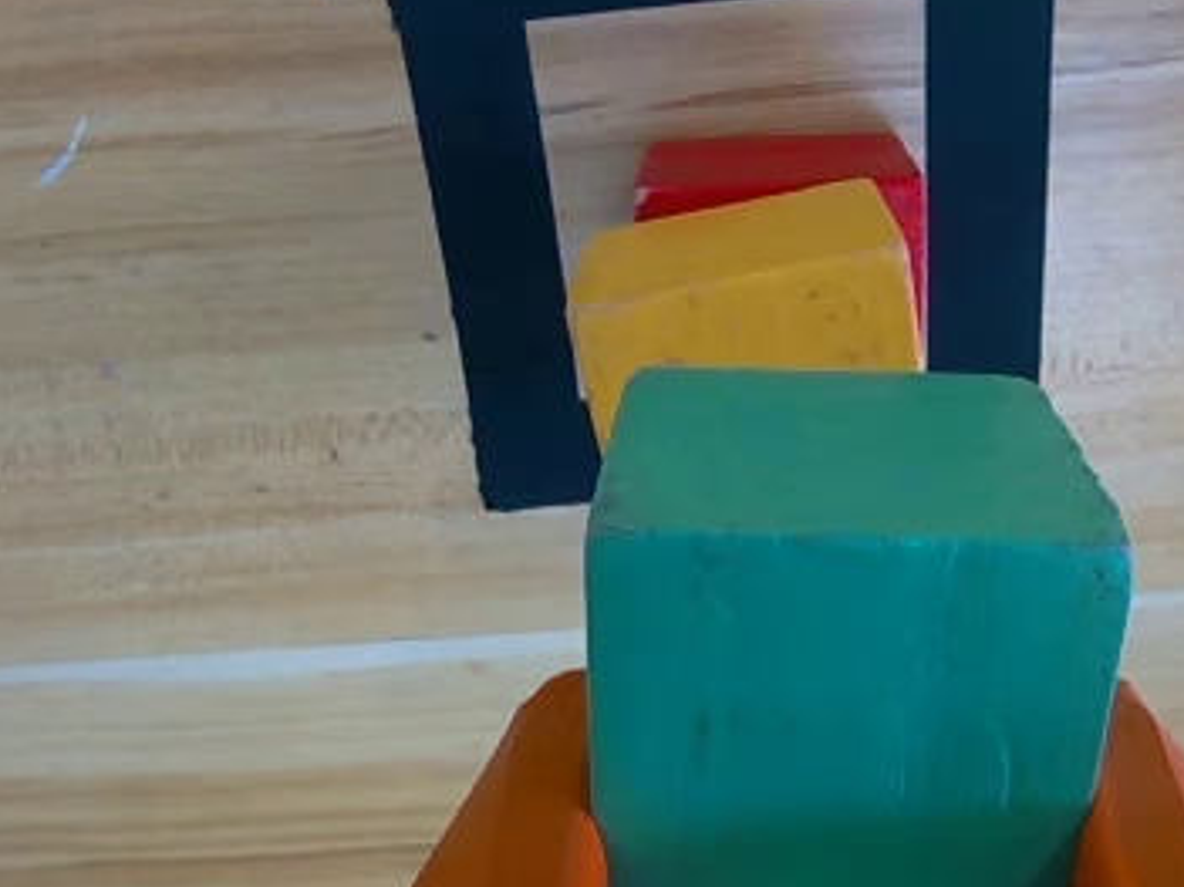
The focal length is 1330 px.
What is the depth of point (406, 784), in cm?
27.9
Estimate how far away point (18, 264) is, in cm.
22.5
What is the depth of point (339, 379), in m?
0.235
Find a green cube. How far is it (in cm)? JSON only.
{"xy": [851, 659], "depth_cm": 10.0}
